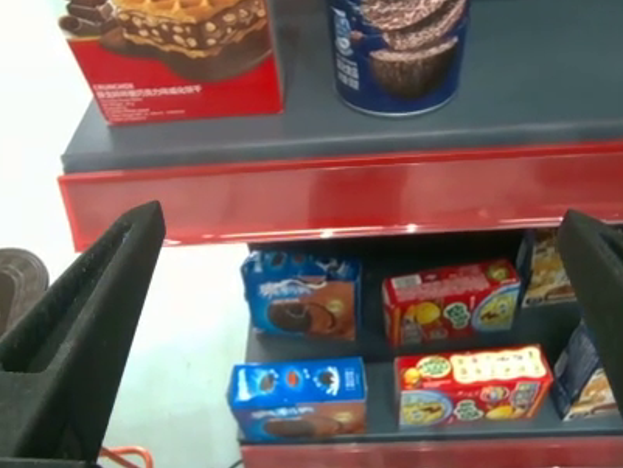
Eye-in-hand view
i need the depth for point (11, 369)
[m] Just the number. 0.081
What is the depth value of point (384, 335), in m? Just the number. 0.575
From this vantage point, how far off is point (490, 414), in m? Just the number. 0.479
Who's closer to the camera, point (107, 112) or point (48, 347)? point (48, 347)
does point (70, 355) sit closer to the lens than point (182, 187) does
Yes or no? yes
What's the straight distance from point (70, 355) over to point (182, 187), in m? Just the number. 0.160
